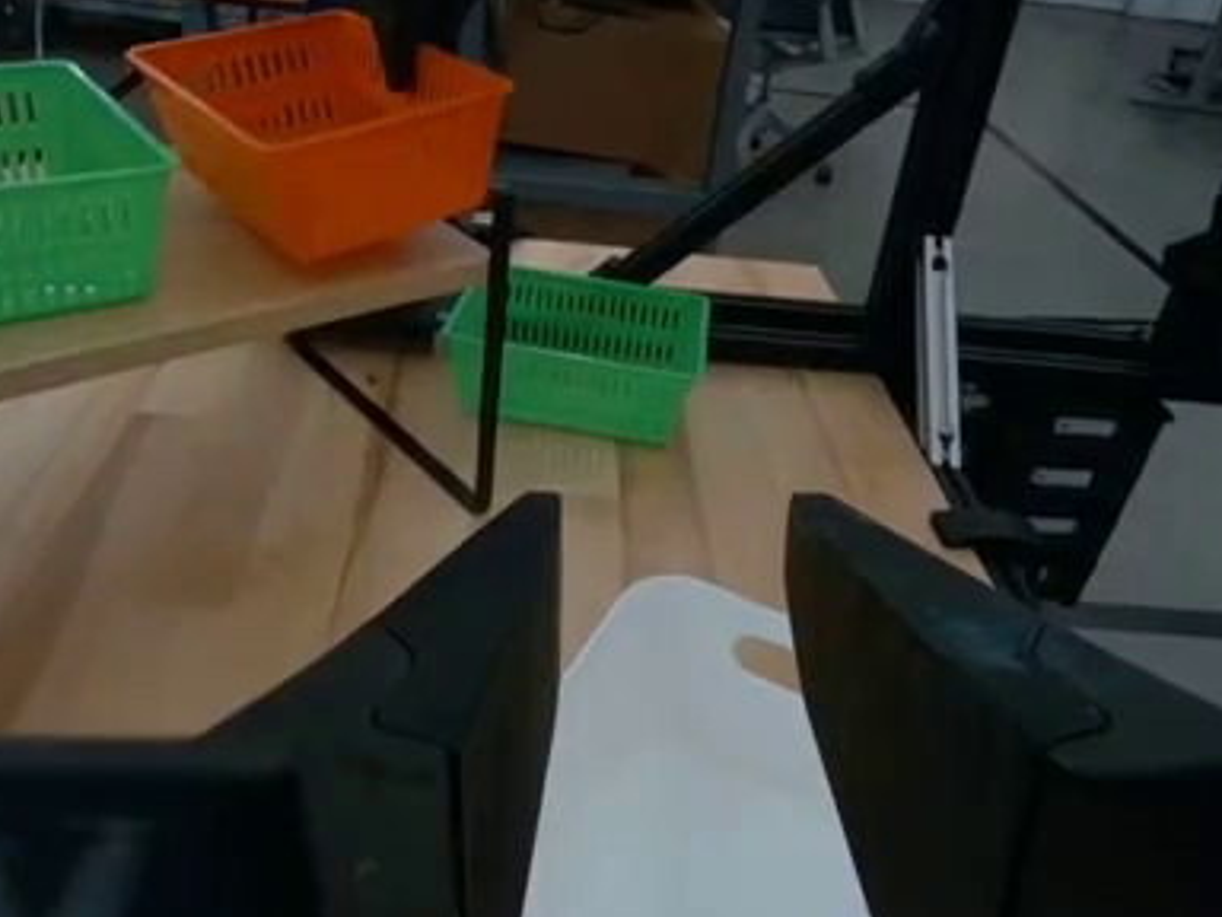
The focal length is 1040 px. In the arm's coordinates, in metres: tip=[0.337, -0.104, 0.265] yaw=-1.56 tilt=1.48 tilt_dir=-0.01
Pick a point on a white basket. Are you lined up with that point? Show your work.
White basket: at (682, 740)
Going straight down, the gripper lands: below the image
Offset right in the image ~ 0.060 m
Offset up in the image ~ 0.227 m
Image right, in the arm's axes = (cos(yaw), sin(yaw)) = (cos(-1.56), sin(-1.56)) = (0.011, -1.000)
Image up, in the arm's axes = (-sin(yaw), cos(yaw)) = (1.000, 0.011)
Move = offset right * image right + offset up * image up = 0.060 * (0.011, -1.000) + 0.227 * (1.000, 0.011) = (0.228, -0.058) m
Goal = tip + move = (0.337, -0.104) + (0.228, -0.058) = (0.565, -0.162) m
Length of the move = sqrt(0.228**2 + (-0.058)**2) = 0.235 m
Lined up (within 0.02 m)? 0.235 >= 0.02, so no
